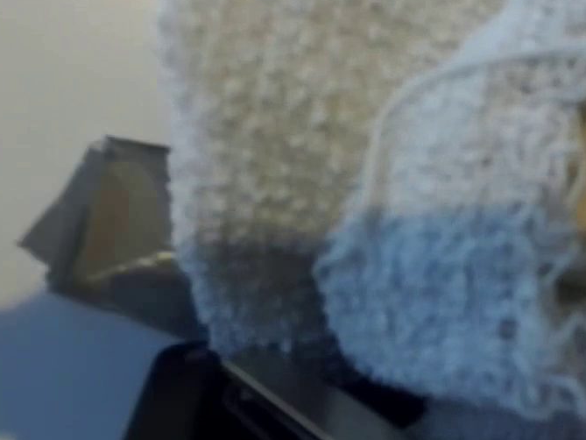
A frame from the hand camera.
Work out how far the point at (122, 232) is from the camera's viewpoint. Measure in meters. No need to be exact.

0.13

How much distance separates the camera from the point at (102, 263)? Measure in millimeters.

135

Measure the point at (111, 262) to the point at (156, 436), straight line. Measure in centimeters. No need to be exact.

5

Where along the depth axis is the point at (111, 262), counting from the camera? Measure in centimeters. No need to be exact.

13

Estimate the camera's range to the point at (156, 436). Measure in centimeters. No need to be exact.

9

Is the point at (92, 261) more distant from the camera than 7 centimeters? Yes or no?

Yes.

